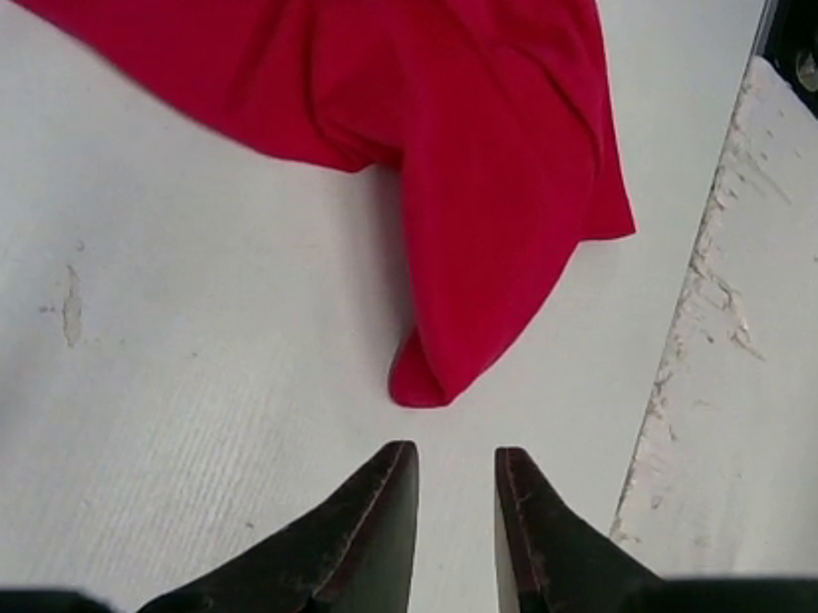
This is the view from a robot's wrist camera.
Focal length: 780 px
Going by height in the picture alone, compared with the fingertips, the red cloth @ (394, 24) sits higher.
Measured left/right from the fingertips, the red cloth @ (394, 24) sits 35 mm left.
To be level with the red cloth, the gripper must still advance 252 mm.
